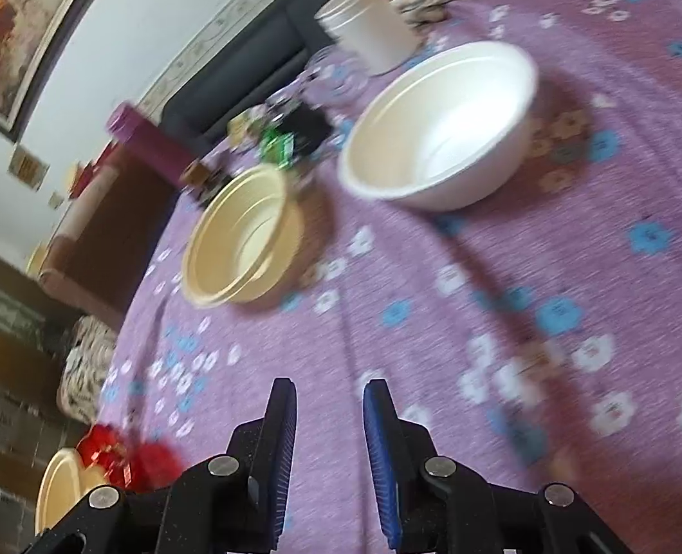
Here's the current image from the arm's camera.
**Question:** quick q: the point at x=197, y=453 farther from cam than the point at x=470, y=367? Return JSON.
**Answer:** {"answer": true}

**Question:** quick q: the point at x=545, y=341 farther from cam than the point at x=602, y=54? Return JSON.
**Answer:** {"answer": false}

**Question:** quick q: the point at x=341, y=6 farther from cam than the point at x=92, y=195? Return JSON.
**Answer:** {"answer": false}

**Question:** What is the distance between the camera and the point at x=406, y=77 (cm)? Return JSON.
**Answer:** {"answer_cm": 29.0}

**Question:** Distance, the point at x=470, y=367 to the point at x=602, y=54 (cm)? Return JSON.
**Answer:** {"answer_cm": 25.6}

